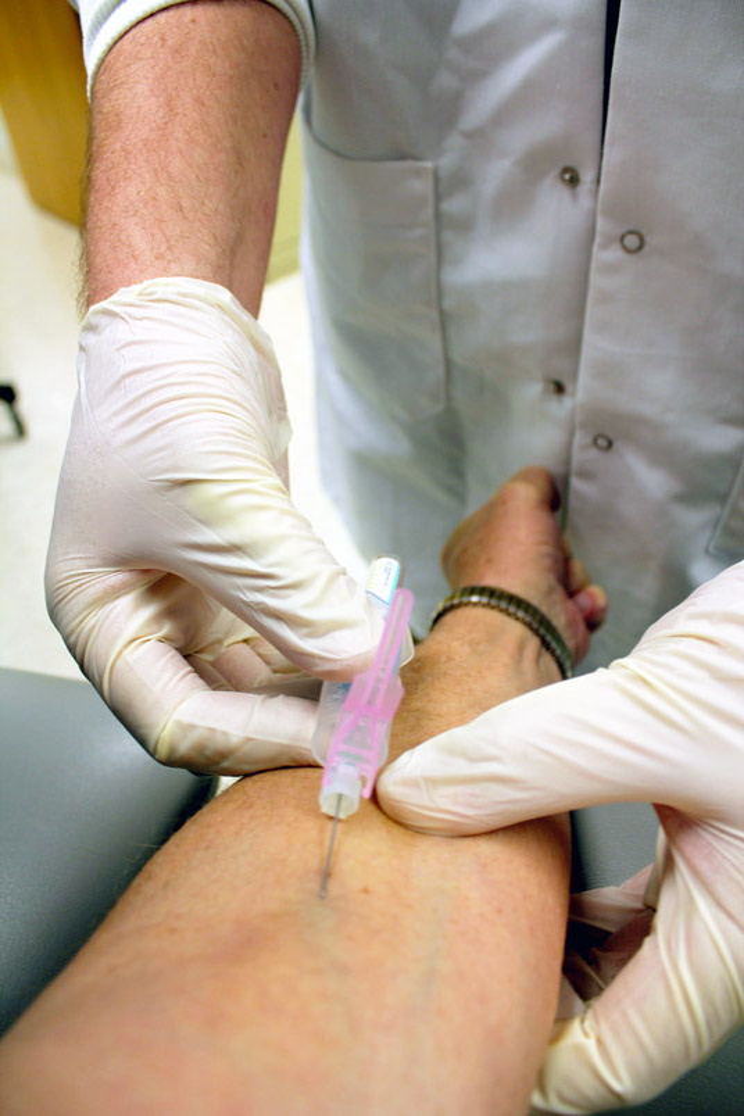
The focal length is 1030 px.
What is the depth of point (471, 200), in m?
0.416
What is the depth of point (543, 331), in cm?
42.8
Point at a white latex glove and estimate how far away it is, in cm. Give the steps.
Location: (192, 537)
Edge pixels: (146, 283), (238, 771)
Apparent size = √((238 - 146)² + (771 - 283)²) = 497 px
True size ≈ 15.7 cm
Depth = focal length · true size / apparent size = 1030 · 15.7 / 497 = 32.5 cm
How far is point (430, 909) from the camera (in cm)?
28.6
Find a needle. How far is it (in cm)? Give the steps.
Location: (331, 848)
Edge pixels: (321, 898), (339, 794)
Apparent size = √((339 - 321)² + (898 - 794)²) = 106 px
True size ≈ 2.9 cm
Depth = focal length · true size / apparent size = 1030 · 2.9 / 106 = 28.2 cm
